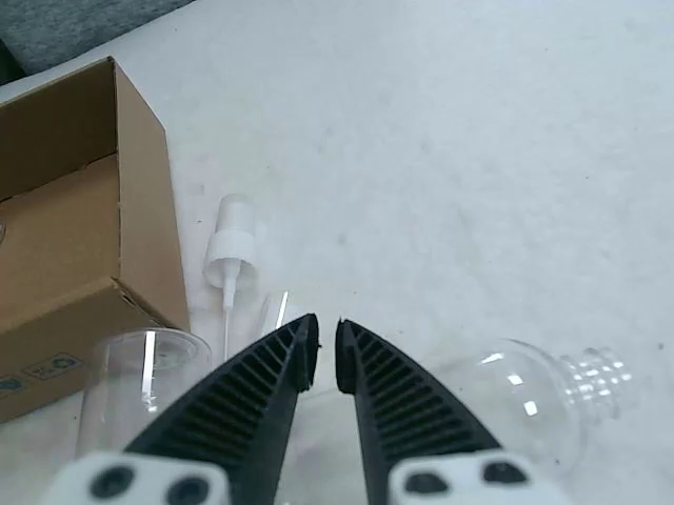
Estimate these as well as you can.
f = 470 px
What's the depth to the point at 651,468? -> 0.142 m
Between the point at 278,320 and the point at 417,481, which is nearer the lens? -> the point at 417,481
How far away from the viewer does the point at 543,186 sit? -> 0.204 m
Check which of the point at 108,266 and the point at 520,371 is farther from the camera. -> the point at 108,266
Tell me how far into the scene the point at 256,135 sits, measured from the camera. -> 0.266 m
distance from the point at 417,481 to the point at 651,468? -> 0.111 m
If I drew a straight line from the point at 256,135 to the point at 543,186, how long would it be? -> 0.153 m
